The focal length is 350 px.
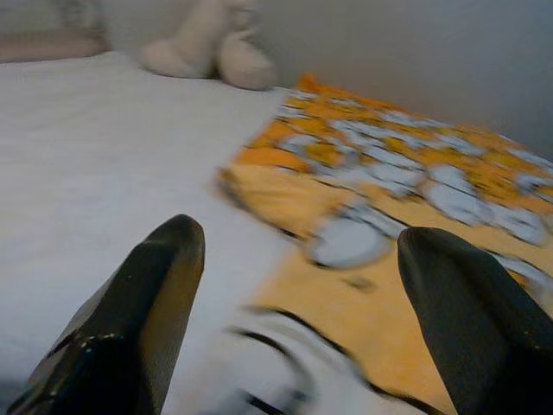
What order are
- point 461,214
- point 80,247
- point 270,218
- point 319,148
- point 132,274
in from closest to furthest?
point 132,274 < point 80,247 < point 270,218 < point 461,214 < point 319,148

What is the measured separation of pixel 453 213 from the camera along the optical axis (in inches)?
22.00

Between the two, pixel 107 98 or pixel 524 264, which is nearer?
pixel 524 264

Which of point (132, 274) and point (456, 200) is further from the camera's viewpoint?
point (456, 200)

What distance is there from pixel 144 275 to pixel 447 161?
33.99 inches

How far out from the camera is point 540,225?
1.868ft

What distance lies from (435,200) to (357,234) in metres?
0.252

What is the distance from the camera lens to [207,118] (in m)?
0.832

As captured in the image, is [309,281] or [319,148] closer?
[309,281]

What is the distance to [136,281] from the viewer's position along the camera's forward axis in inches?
2.61

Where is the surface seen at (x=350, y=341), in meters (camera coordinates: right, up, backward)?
(0.065, -0.119, -0.308)

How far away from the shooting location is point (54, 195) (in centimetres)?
45.5

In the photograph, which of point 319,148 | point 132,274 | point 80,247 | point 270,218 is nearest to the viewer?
point 132,274

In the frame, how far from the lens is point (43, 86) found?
861mm

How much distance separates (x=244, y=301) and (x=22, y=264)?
8.95 inches

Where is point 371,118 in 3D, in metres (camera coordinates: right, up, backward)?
(0.286, 0.261, -1.062)

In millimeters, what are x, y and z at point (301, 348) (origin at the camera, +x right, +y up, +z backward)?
(21, -120, -295)

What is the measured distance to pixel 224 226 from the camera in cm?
44.2

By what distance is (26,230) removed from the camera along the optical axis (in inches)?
15.40

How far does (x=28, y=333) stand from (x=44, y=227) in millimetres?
133

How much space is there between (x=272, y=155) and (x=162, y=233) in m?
0.571

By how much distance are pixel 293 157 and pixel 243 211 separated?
0.216 meters

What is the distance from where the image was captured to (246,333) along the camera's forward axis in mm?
307
